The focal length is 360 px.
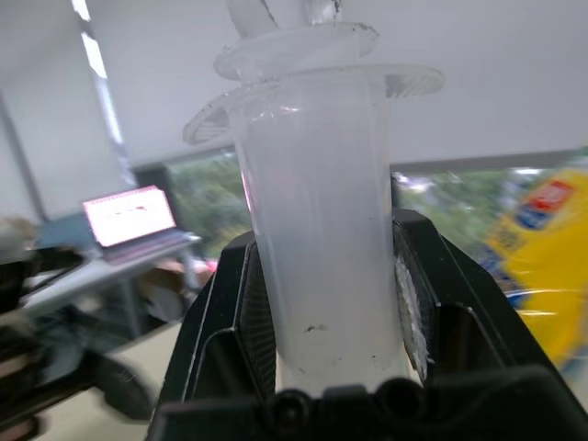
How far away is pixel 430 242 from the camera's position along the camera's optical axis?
7.2cm

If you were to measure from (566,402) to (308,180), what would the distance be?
53 millimetres

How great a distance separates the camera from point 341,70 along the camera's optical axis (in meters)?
0.07

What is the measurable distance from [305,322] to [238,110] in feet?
0.16

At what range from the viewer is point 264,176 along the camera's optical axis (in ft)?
0.24

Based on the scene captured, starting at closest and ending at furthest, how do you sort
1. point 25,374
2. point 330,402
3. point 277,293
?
point 330,402, point 277,293, point 25,374

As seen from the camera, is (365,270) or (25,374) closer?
(365,270)

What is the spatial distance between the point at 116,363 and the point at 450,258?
0.18 m

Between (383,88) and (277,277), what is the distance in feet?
0.15

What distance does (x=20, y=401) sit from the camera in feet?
0.60

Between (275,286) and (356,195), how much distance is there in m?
0.03

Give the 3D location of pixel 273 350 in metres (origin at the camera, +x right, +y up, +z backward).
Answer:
(-0.004, -0.028, -0.079)

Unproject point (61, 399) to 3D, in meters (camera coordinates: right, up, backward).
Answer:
(-0.125, -0.098, -0.196)

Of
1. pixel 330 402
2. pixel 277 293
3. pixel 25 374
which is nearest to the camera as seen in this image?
pixel 330 402

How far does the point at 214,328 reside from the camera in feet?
0.20

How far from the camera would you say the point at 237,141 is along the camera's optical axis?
0.254 ft

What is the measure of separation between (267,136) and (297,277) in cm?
3.0

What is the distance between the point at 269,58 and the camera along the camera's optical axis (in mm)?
71

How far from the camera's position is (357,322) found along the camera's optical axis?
80 millimetres

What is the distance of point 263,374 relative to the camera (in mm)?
68

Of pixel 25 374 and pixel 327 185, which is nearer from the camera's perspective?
pixel 327 185

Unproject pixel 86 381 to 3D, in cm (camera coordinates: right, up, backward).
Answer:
(-10.5, -8.3, -18.5)
